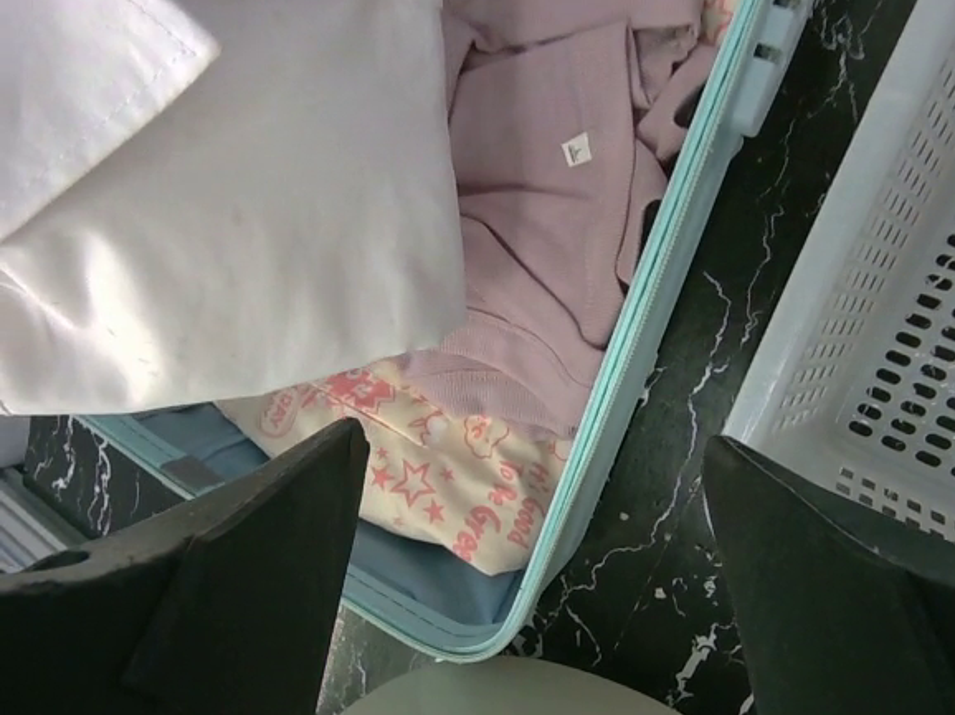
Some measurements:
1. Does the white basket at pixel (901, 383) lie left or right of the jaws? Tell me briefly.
For alignment with the white basket at pixel (901, 383), the direction of travel is right.
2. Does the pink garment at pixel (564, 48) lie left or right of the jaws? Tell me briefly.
For alignment with the pink garment at pixel (564, 48), the direction of travel is right.
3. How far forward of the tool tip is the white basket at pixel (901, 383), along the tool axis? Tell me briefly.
The axial distance from the jaws to the white basket at pixel (901, 383) is 4.1 inches.
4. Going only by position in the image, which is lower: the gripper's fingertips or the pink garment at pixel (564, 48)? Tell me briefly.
The gripper's fingertips are lower in the image.
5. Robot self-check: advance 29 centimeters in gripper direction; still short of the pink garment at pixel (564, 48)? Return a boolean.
false
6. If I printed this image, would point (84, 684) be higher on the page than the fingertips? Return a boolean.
False.
